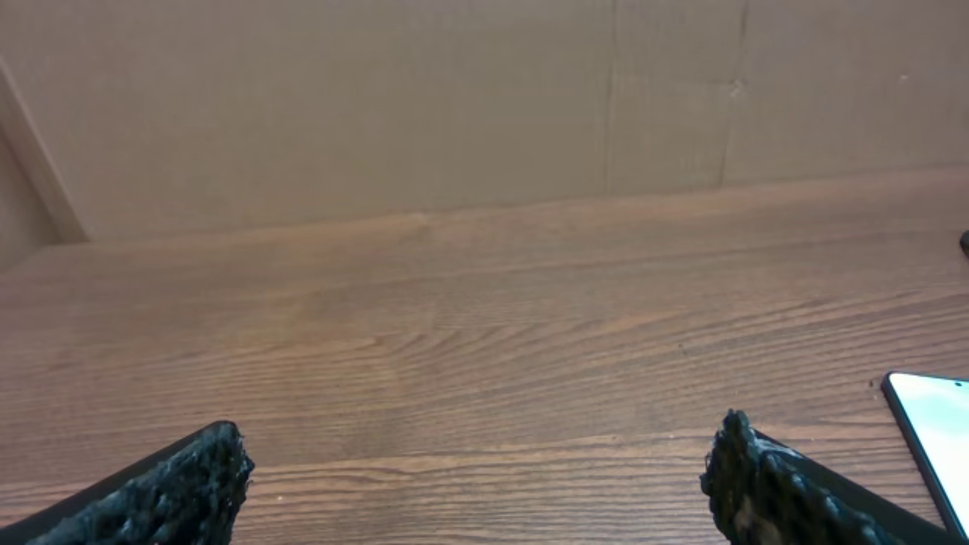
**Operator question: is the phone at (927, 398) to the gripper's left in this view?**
no

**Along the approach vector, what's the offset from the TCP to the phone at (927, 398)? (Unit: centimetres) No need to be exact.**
Roughly 16 cm ahead of the tips.

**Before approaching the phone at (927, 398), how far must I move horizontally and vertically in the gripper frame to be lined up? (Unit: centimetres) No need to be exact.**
Go 26 cm right and 12 cm down.

